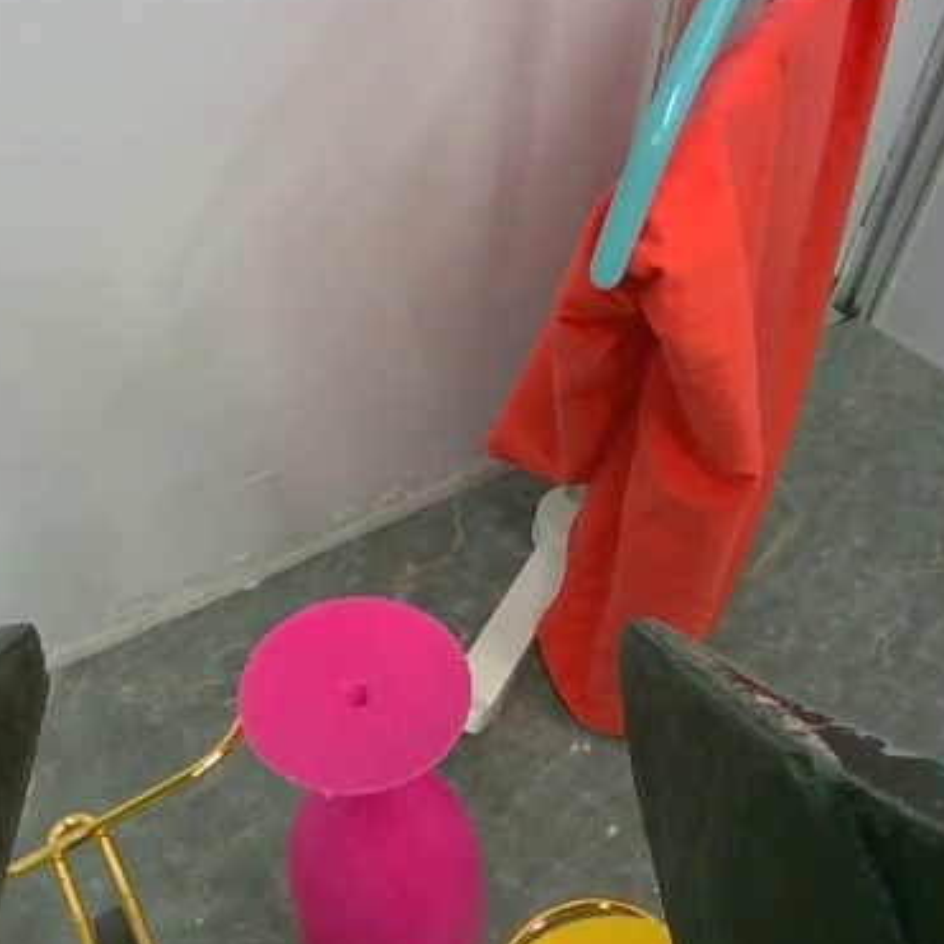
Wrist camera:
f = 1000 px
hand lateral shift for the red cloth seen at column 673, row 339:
Right by 0.119 m
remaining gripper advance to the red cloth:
0.184 m
